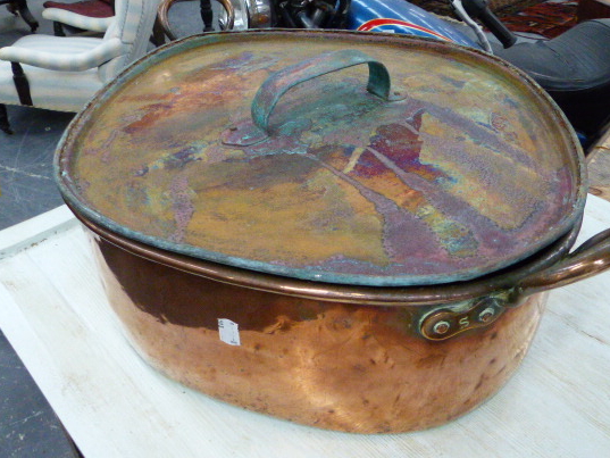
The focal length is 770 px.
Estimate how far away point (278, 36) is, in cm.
88.2
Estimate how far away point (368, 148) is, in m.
0.706
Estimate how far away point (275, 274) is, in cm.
61.8
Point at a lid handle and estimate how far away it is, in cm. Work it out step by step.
Location: (299, 76)
Opposite edges: (222, 135), (376, 60)
Apparent size = sqrt((376 - 222)**2 + (135 - 60)**2) = 171 px
Actual size ~ 15.7 cm
Distance = focal length * actual size / apparent size = 770 * 15.7 / 171 = 70.7 cm
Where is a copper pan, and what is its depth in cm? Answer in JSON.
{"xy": [333, 222], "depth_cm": 65.3}
